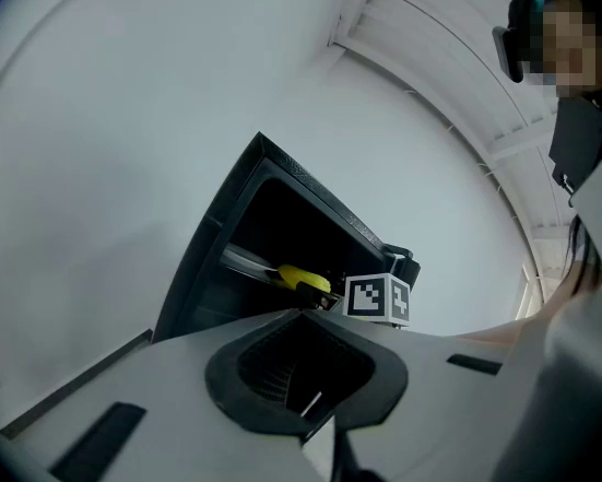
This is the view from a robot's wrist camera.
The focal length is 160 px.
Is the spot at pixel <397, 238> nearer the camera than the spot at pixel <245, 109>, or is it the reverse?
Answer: The spot at pixel <245, 109> is closer to the camera.
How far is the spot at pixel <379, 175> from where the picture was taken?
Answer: The camera is 1.011 m from the spot at pixel <379, 175>.
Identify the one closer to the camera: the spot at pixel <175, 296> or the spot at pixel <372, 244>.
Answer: The spot at pixel <175, 296> is closer.
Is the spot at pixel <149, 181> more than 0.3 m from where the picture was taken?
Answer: yes
